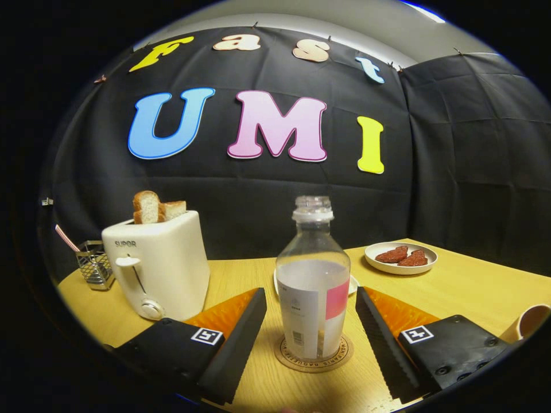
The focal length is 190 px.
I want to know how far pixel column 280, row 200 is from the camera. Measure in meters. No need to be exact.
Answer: Along the camera's viewing axis, pixel column 280, row 200 is 0.59 m out.
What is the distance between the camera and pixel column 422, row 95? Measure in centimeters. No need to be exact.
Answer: The z-distance from the camera to pixel column 422, row 95 is 69 cm.
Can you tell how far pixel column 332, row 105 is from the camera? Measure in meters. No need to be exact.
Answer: Seen from the camera, pixel column 332, row 105 lies at a depth of 0.63 m.
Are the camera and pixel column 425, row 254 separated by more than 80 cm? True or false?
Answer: false
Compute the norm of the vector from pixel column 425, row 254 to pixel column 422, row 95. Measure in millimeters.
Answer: Going straight from pixel column 425, row 254 to pixel column 422, row 95 covers 1115 mm.
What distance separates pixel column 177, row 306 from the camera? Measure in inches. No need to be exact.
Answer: Looking through the camera, pixel column 177, row 306 is about 7 in away.
